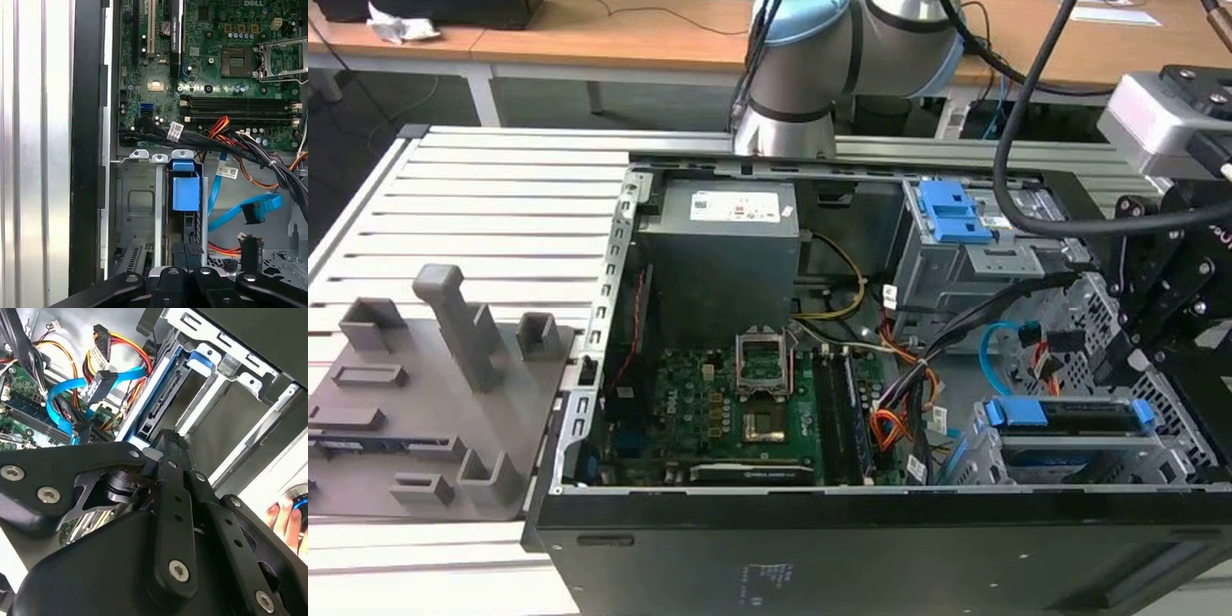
the depth at the disk seen at 186,193? Answer: approx. 19.8 cm
i need the depth for the cage seen at 134,205 Answer: approx. 35.1 cm
Okay, pixel 296,197 versus pixel 202,214: which one's closer to the camera? Answer: pixel 202,214
camera to pixel 18,154 distance pls Answer: approx. 36.5 cm
distance from camera to pixel 298,17? Answer: approx. 33.6 cm
What depth would a depth sensor at the camera report for pixel 73,118? Answer: approx. 18.6 cm
Which is the far one, pixel 218,222 or pixel 259,278? Answer: pixel 218,222
